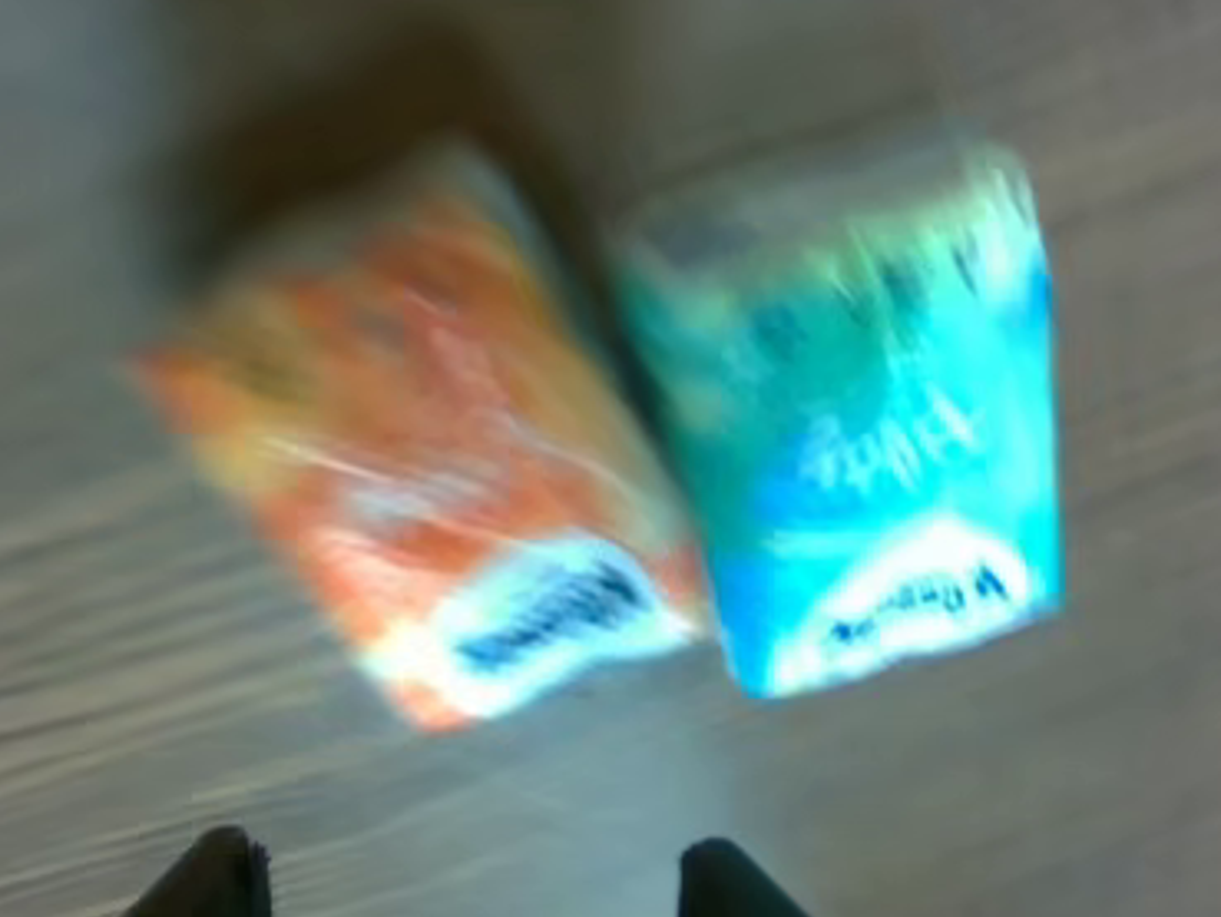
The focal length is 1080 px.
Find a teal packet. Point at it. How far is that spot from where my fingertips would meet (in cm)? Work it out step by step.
Where the fingertips would meet: pixel (498, 889), depth ≈ 9.5 cm
Teal packet: pixel (835, 289), depth ≈ 13.3 cm
Ahead = object depth − fingertip depth = 13.3 − 9.5 = 3.8 cm
Right of the fingertips ≈ 4.2 cm
Down from the fingertips ≈ -6.0 cm
Straight-line distance = √(ahead² + right² + down²) = √(3.8² + 4.2² + (-6.0)²) = 8.3 cm
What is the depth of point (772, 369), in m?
0.137
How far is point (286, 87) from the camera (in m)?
0.139
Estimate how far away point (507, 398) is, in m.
0.136
